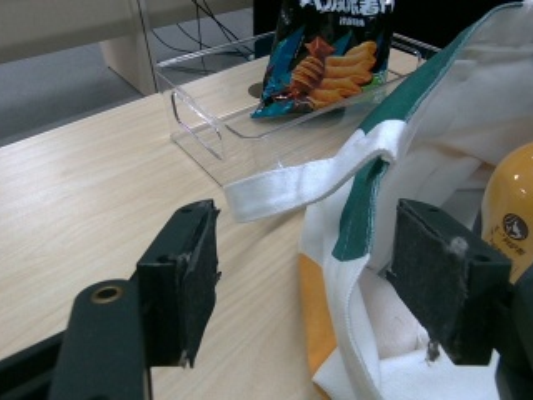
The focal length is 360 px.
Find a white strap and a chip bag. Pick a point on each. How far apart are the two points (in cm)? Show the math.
White strap: pixel (275, 192), depth: about 20.1 cm
Chip bag: pixel (328, 59), depth: about 34.7 cm
Difference in the image plane: about 14.1 cm
Depth difference = 34.7 - 20.1 = 14.6 cm
Straight-line distance = sqrt(difference in the image plane^2 + depth difference^2) = sqrt(14.1^2 + 14.6^2) = 20.3 cm
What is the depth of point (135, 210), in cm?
30.4
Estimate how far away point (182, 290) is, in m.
0.07
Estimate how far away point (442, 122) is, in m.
0.28
